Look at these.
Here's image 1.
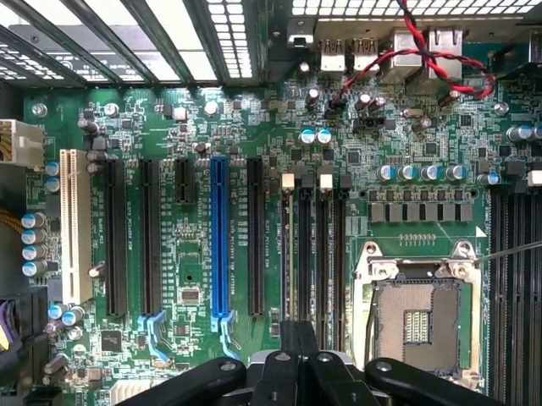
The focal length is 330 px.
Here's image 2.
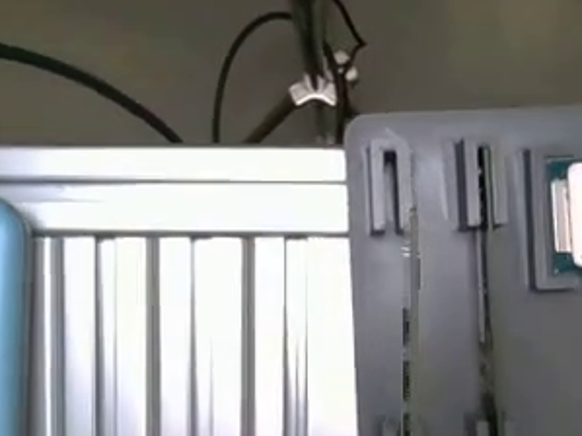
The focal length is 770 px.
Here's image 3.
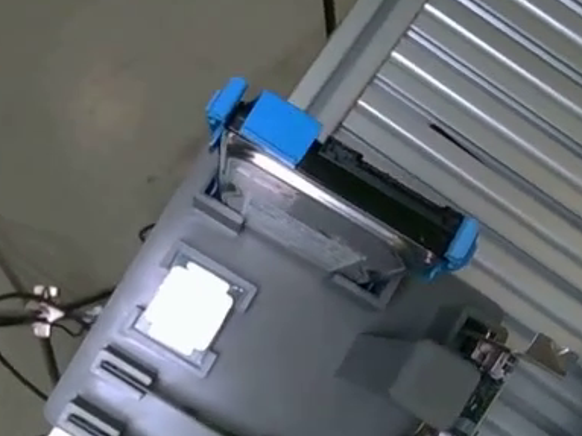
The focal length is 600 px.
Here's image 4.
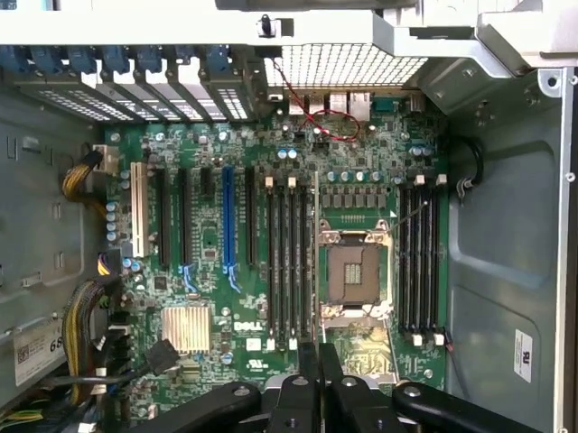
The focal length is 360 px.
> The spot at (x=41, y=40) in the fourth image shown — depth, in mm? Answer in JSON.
{"answer_mm": 177}
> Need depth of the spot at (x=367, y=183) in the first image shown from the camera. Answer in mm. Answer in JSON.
{"answer_mm": 196}
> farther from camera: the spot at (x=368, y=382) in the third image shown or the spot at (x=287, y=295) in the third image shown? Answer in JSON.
{"answer": "spot at (x=287, y=295) in the third image shown"}
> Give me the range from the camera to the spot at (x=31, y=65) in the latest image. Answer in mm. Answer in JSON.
{"answer_mm": 215}
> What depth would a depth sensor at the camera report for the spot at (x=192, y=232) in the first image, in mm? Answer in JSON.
{"answer_mm": 196}
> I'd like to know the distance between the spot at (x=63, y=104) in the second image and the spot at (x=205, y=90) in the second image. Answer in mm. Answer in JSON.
{"answer_mm": 218}
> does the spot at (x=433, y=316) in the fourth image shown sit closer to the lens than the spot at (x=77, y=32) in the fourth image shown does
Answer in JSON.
{"answer": false}
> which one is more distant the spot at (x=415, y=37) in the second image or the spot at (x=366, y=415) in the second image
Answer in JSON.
{"answer": "spot at (x=415, y=37) in the second image"}
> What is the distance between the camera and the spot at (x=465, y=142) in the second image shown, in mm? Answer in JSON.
{"answer_mm": 298}
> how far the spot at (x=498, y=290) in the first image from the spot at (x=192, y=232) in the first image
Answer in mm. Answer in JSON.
{"answer_mm": 183}
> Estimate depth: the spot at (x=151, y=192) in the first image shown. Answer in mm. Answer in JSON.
{"answer_mm": 191}
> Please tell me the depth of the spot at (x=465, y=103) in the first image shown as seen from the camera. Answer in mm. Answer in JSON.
{"answer_mm": 195}
